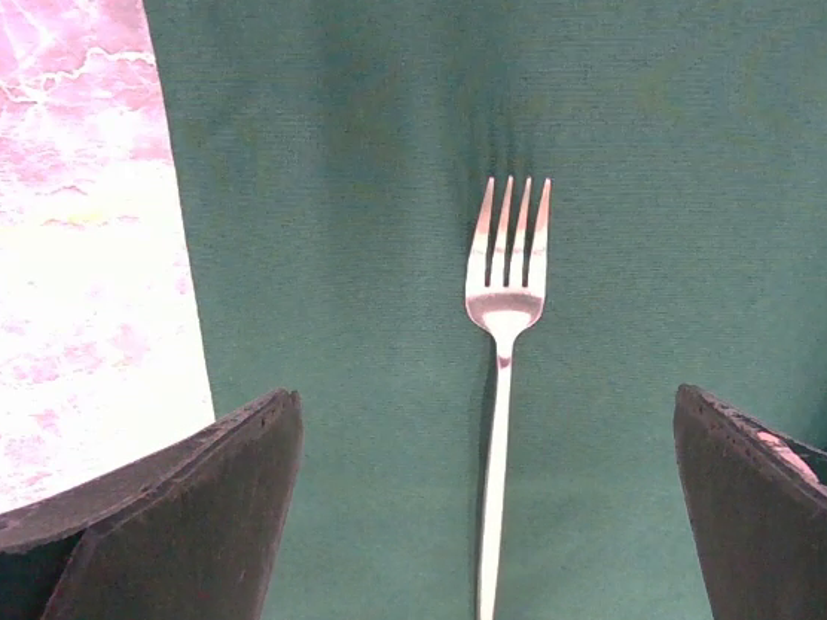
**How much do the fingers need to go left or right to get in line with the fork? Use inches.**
right by 0.2

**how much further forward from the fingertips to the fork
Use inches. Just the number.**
2.6

